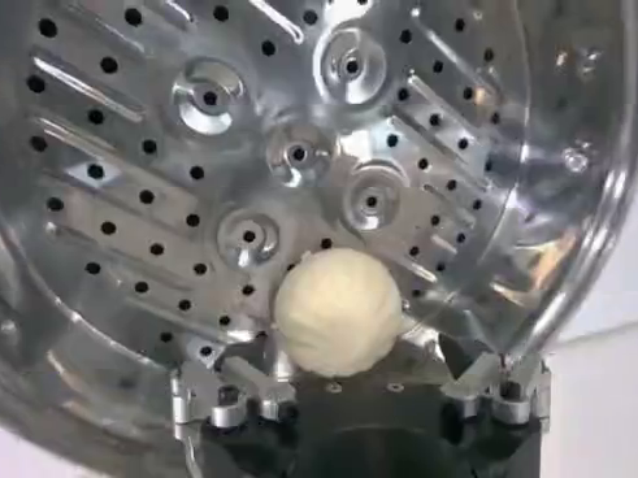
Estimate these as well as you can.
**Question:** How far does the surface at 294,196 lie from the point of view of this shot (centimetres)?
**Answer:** It's about 22.7 centimetres away.

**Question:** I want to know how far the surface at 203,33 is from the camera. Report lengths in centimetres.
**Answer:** 19.1 centimetres or so.

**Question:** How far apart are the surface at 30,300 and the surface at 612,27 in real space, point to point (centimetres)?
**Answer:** I get 28.6 centimetres.

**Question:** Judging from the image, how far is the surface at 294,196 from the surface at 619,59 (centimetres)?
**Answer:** They're about 16.3 centimetres apart.

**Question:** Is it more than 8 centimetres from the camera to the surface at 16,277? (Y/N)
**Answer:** Y

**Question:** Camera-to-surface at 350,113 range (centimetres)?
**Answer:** The camera is 22.0 centimetres from the surface at 350,113.

